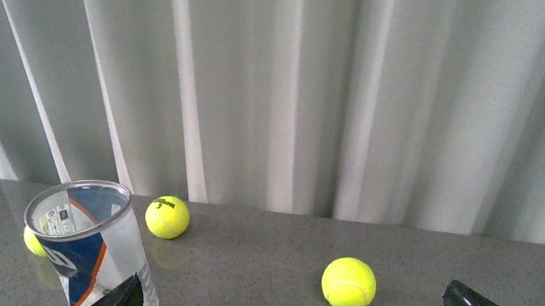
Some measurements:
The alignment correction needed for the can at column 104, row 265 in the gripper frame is 12.7 centimetres to the left and 10.8 centimetres down.
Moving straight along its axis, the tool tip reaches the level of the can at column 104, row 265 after 14.1 centimetres.
